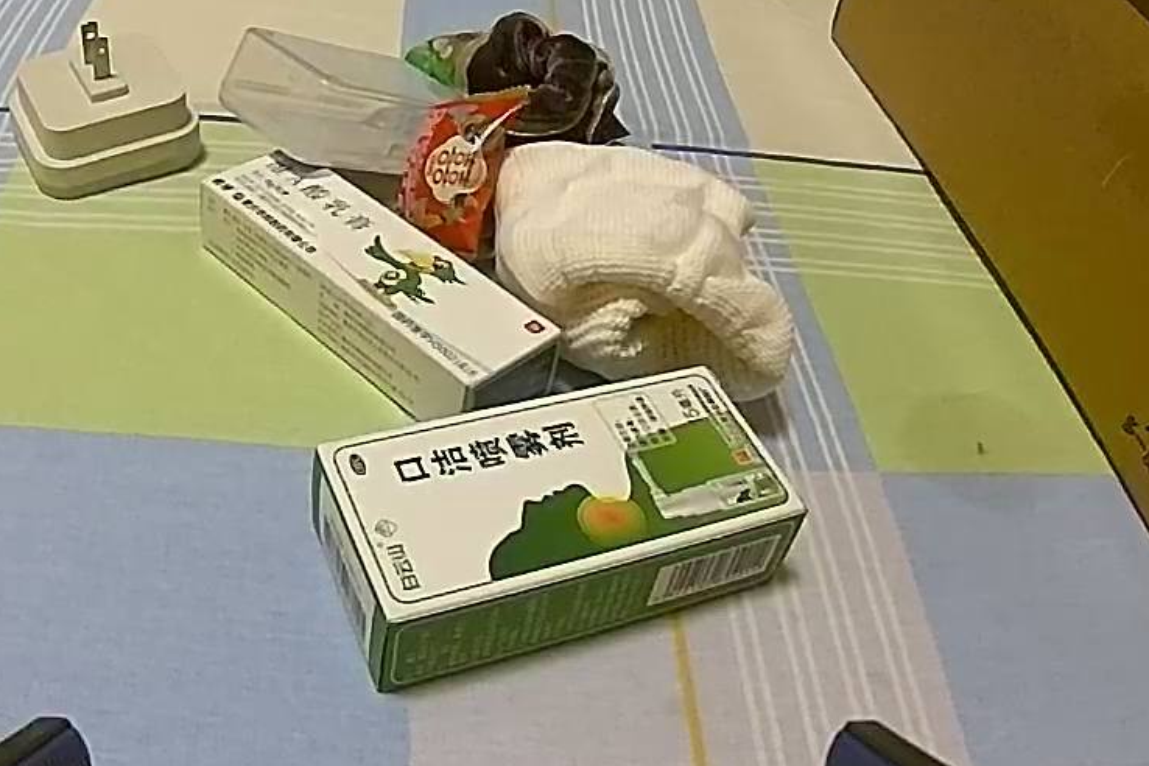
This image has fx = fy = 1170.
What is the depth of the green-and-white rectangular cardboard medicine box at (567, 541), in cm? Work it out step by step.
True span ≈ 6.2 cm
Opposite edges: (528, 403), (593, 632)
Apparent span = √((593 - 528)² + (632 - 403)²) = 238 px
Distance = focal length × true span / apparent span = 1170 × 6.2 / 238 = 30.5 cm
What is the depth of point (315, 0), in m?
0.516
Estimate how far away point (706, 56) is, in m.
0.522
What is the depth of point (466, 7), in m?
0.527
